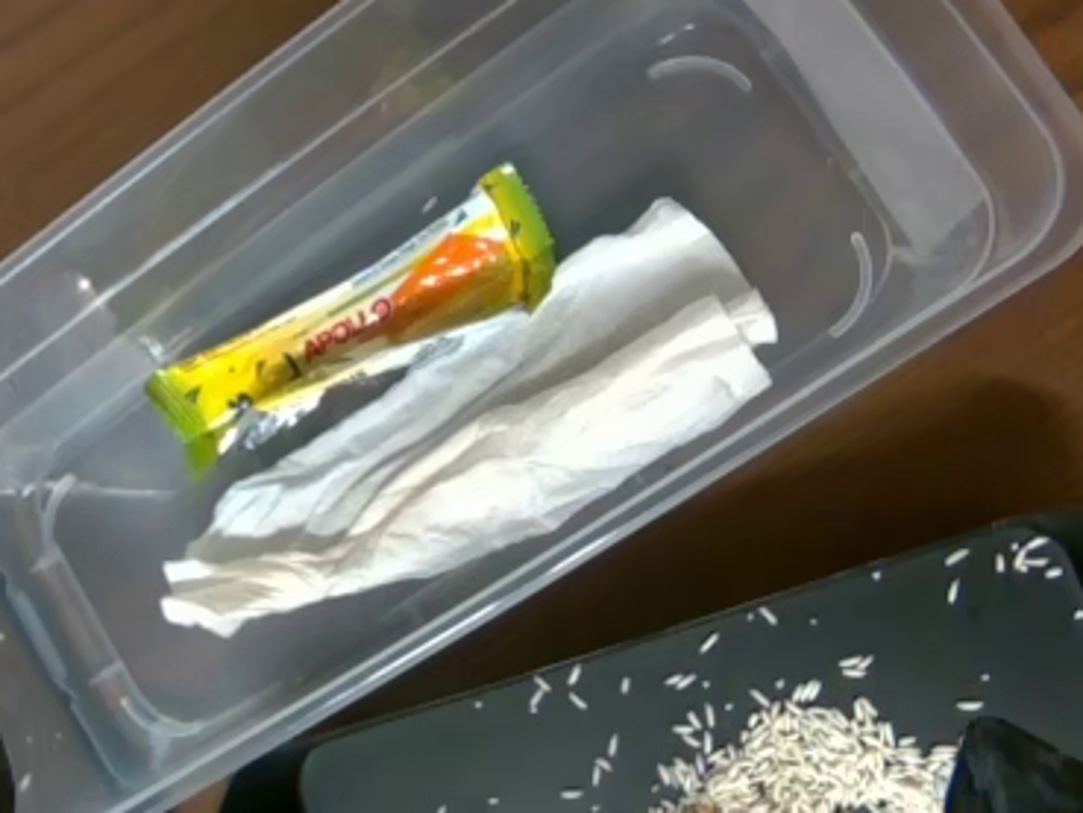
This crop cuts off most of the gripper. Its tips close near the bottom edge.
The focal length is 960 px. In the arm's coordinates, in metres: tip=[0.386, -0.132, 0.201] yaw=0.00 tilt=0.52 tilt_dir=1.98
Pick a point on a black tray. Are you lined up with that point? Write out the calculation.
Black tray: pixel (1078, 647)
Going straight down, the gripper lands at: (617, 590)
Error right in the picture ≈ 0.131 m
Error up in the picture ≈ -0.011 m
Picture right, in the arm's axes = (cos(yaw), sin(yaw)) = (cos(0.00), sin(0.00)) = (1.000, 0.000)
Picture up, in the arm's axes = (-sin(yaw), cos(yaw)) = (0.000, 1.000)
Move = error right · picture right + error up · picture up = 0.131 · (1.000, 0.000) + (-0.011) · (0.000, 1.000) = (0.131, -0.011) m
Goal = tip + move = (0.386, -0.132) + (0.131, -0.011) = (0.517, -0.143) m
Length of the move = √(0.131² + (-0.011)²) = 0.131 m
Lined up (within 0.02 m)? 0.131 ≥ 0.02, so no
